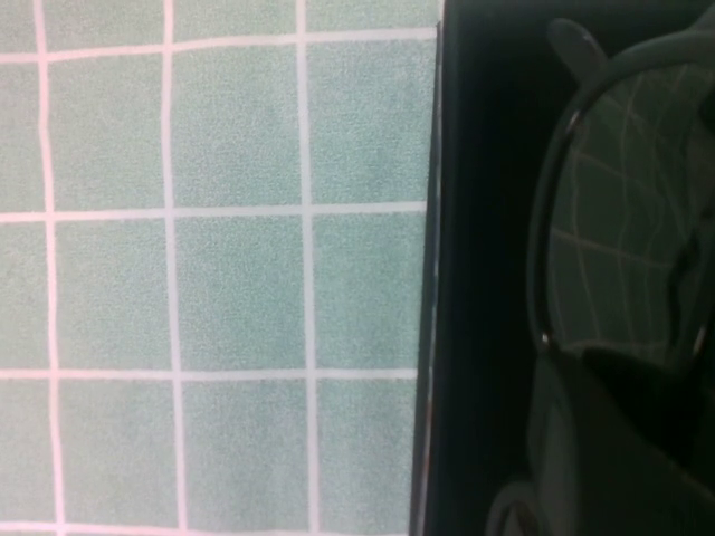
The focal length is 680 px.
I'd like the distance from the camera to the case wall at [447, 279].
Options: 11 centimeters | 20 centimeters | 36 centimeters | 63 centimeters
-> 20 centimeters
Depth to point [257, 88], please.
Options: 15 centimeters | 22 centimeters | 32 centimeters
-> 22 centimeters
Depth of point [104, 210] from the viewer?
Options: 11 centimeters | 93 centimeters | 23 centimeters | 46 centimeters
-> 23 centimeters
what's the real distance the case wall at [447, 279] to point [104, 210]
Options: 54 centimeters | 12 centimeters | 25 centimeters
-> 12 centimeters
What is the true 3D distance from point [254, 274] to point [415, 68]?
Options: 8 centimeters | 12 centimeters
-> 8 centimeters
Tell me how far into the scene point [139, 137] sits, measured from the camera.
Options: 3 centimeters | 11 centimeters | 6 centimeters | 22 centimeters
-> 22 centimeters
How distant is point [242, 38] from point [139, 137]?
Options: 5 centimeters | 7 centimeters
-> 5 centimeters
